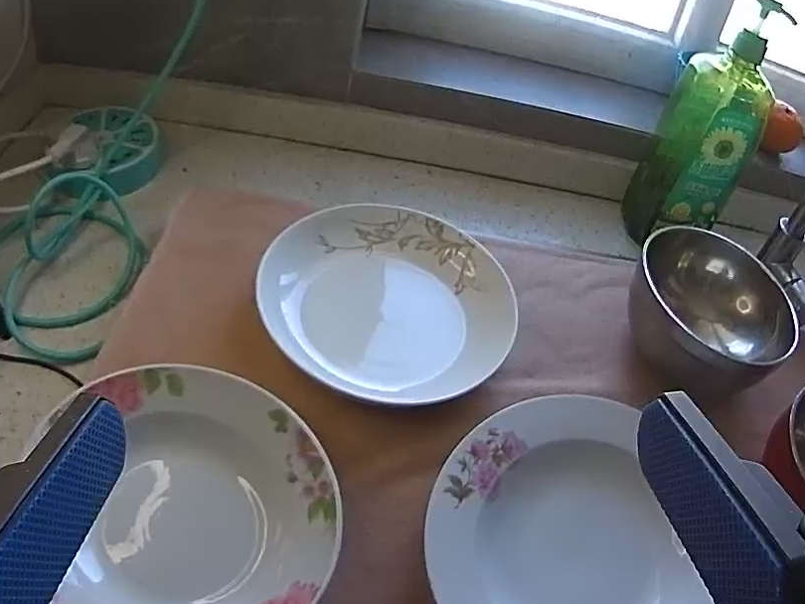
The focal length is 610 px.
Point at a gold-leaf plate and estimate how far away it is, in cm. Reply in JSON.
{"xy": [386, 300], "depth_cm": 44.0}
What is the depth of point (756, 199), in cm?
64.0
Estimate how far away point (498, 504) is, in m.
0.321
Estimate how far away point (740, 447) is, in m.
0.379
